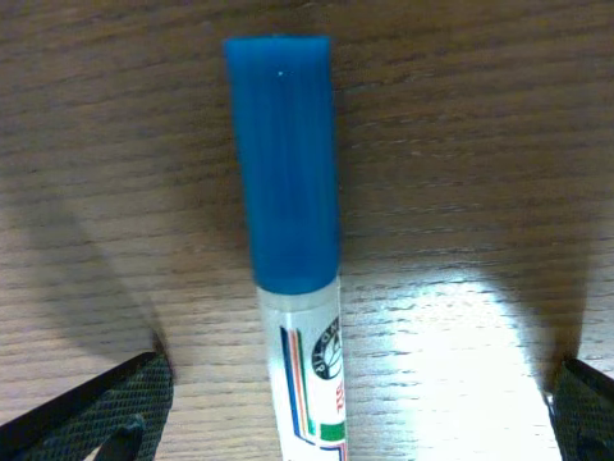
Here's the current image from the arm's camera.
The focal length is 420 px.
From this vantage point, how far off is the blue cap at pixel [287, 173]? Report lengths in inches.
2.4 inches.
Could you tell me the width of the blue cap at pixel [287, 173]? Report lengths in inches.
0.5 inches.
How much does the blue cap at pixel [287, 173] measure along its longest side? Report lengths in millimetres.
37 millimetres.
